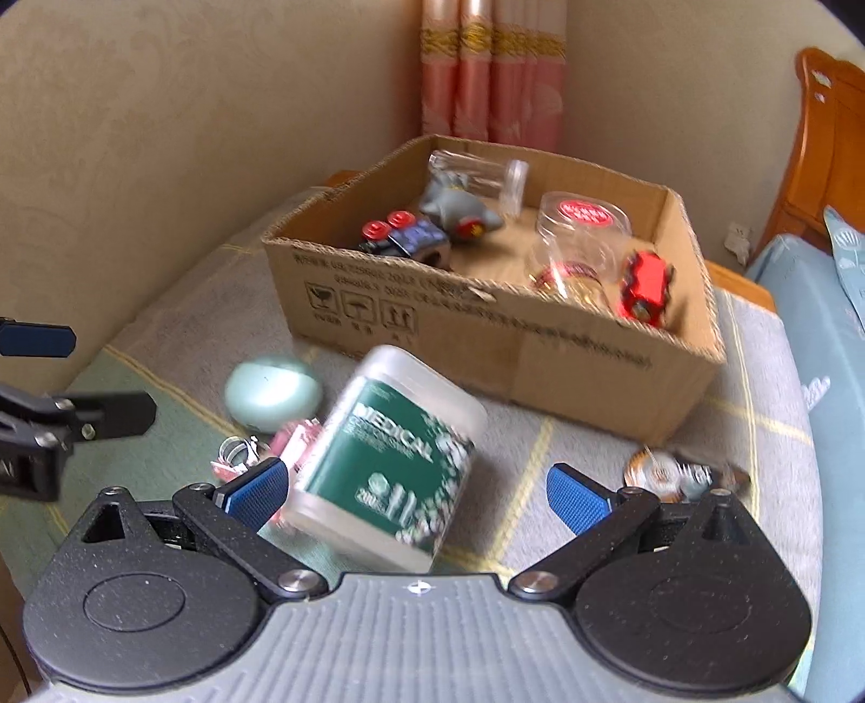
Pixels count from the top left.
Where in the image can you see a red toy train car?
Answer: (646, 287)
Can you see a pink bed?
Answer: no
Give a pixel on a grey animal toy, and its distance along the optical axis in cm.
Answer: (454, 206), 27.8 cm
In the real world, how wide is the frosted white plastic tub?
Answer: 6.3 cm
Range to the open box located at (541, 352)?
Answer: 18.9 cm
